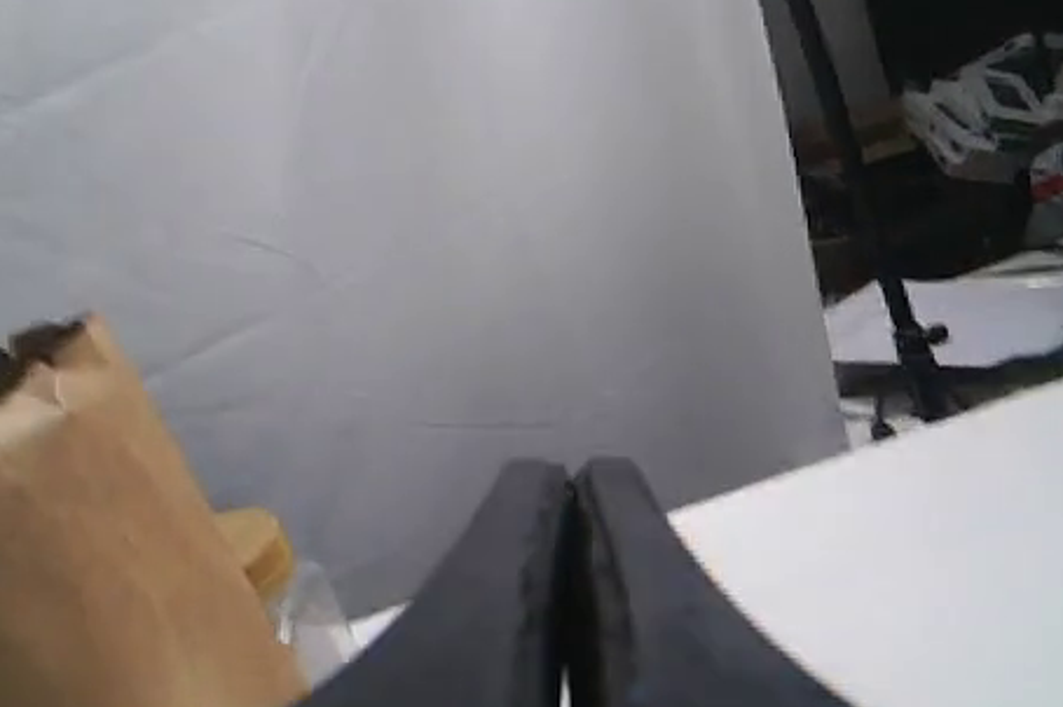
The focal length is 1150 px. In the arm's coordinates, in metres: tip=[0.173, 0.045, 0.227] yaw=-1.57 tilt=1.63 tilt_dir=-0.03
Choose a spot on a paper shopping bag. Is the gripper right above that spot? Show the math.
Paper shopping bag: pixel (5, 584)
Where the gripper would land: below the image
Offset right in the image: about -0.136 m
Offset up in the image: about 0.123 m
Image right, in the arm's axes = (cos(yaw), sin(yaw)) = (cos(-1.57), sin(-1.57)) = (0.001, -1.000)
Image up, in the arm's axes = (-sin(yaw), cos(yaw)) = (1.000, 0.001)
Move = offset right * image right + offset up * image up = -0.136 * (0.001, -1.000) + 0.123 * (1.000, 0.001) = (0.123, 0.136) m
New position = tip + move = (0.173, 0.045) + (0.123, 0.136) = (0.296, 0.181) m
Length of the move = sqrt(0.123^2 + 0.136^2) = 0.183 m
Lined up (within 0.02 m)? 0.183 >= 0.02, so no
